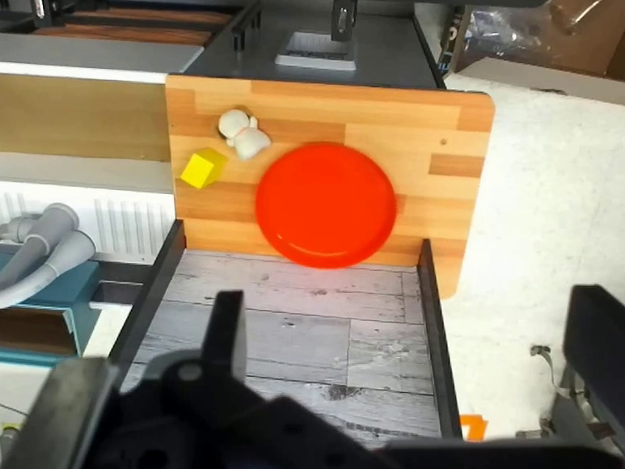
- what depth is the round red plate near (327, 204) at
A: 359.2 centimetres
B: 35.8 centimetres
C: 166.6 centimetres
D: 77.3 centimetres
- D
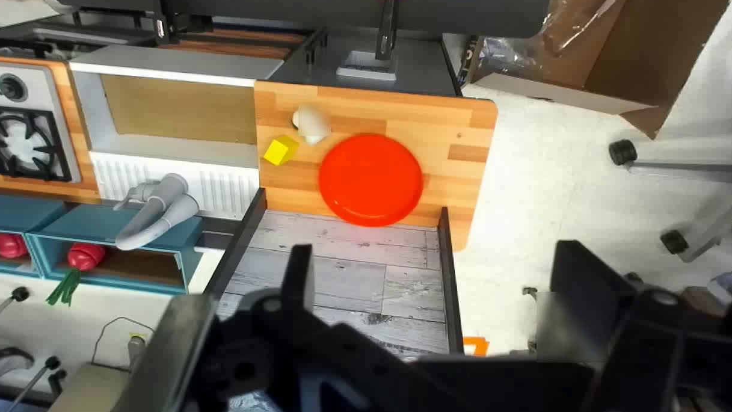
- what depth is the round red plate near (371, 180) at
A: 15.1 centimetres
B: 44.9 centimetres
C: 77.5 centimetres
D: 26.0 centimetres
- C
